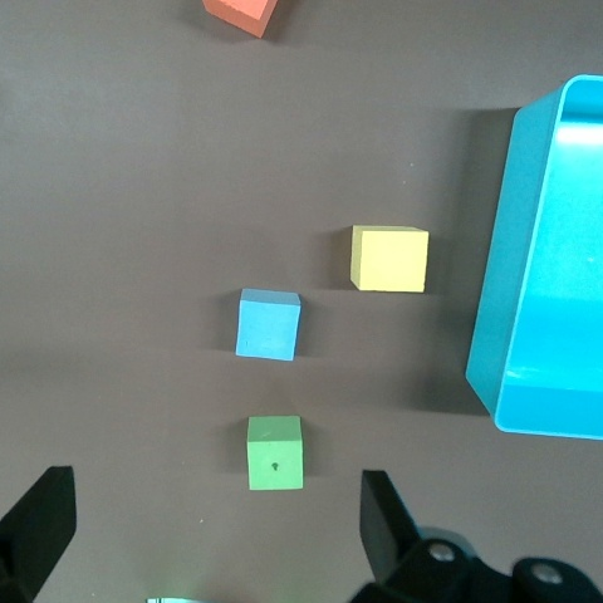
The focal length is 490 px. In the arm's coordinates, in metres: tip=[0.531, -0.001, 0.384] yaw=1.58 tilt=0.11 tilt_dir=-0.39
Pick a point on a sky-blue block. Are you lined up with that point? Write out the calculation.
Sky-blue block: pixel (269, 313)
Spot straight below the gripper: (255, 283)
Gap right in the image ≈ 0.015 m
Gap up in the image ≈ -0.022 m
Image right, in the arm's axes = (cos(yaw), sin(yaw)) = (cos(1.58), sin(1.58)) = (-0.009, 1.000)
Image up, in the arm's axes = (-sin(yaw), cos(yaw)) = (-1.000, -0.009)
Move = gap right × image right + gap up × image up = 0.015 × (-0.009, 1.000) + (-0.022) × (-1.000, -0.009) = (0.022, 0.015) m
Goal = tip + move = (0.531, -0.001) + (0.022, 0.015) = (0.553, 0.014) m
Distance to move = √(0.022² + 0.015²) = 0.027 m
Lined up (within 0.02 m)? 0.027 ≥ 0.02, so no
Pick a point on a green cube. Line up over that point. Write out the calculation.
Green cube: pixel (274, 436)
Spot straight below the gripper: (255, 283)
Gap right in the image ≈ 0.019 m
Gap up in the image ≈ -0.165 m
Image right, in the arm's axes = (cos(yaw), sin(yaw)) = (cos(1.58), sin(1.58)) = (-0.009, 1.000)
Image up, in the arm's axes = (-sin(yaw), cos(yaw)) = (-1.000, -0.009)
Move = gap right × image right + gap up × image up = 0.019 × (-0.009, 1.000) + (-0.165) × (-1.000, -0.009) = (0.165, 0.020) m
Goal = tip + move = (0.531, -0.001) + (0.165, 0.020) = (0.696, 0.019) m
Distance to move = √(0.165² + 0.020²) = 0.166 m
Lined up to begin with (within 0.02 m)? 0.166 ≥ 0.02, so no
